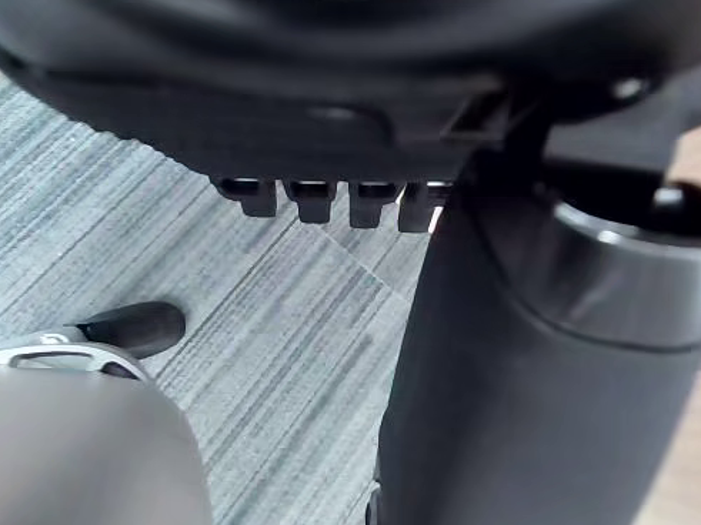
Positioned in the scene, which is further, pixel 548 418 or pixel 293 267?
pixel 293 267

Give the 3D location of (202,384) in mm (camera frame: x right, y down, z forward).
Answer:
(-194, 160, 546)

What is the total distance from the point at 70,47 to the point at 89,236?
0.574 meters

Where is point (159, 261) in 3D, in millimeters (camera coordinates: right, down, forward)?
(-252, -1, 553)

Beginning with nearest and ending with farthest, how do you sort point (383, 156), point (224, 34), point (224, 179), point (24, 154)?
point (224, 34) → point (383, 156) → point (224, 179) → point (24, 154)

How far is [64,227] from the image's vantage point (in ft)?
1.727

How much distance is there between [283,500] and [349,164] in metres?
0.588

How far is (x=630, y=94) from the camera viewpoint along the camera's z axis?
0.044 metres

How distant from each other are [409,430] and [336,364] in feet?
1.809

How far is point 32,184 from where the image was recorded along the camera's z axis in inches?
20.44

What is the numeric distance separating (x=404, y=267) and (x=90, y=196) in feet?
1.434

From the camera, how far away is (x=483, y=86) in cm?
4.6

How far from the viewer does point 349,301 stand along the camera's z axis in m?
0.615

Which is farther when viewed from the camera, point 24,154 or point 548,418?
point 24,154

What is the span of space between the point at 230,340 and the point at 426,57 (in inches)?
22.12

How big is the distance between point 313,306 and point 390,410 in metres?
0.535

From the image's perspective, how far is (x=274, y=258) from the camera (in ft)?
1.952

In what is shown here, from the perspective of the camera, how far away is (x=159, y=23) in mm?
42

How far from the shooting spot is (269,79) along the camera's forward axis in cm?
4.6

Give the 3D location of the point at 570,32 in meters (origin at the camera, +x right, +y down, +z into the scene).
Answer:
(0.020, -0.021, 0.040)

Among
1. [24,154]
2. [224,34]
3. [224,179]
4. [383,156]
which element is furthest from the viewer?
[24,154]

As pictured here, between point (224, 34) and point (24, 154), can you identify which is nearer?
point (224, 34)

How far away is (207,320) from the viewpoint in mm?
559
